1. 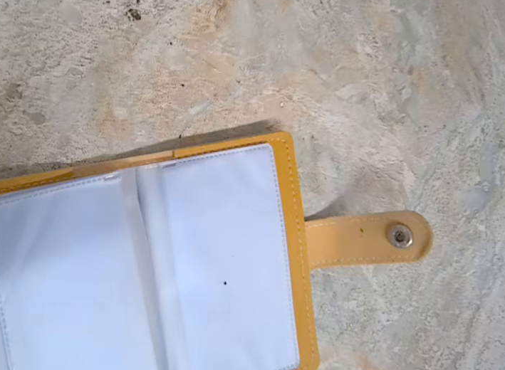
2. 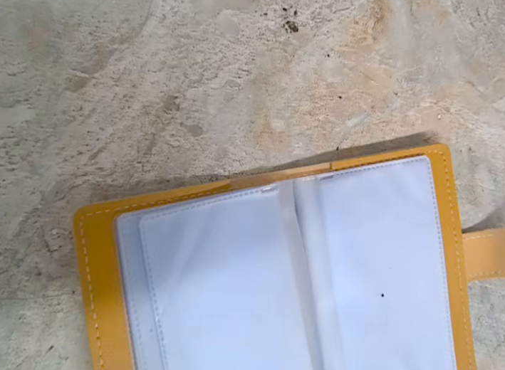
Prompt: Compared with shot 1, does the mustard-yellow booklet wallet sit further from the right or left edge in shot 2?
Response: left

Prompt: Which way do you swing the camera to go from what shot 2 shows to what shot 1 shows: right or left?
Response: right

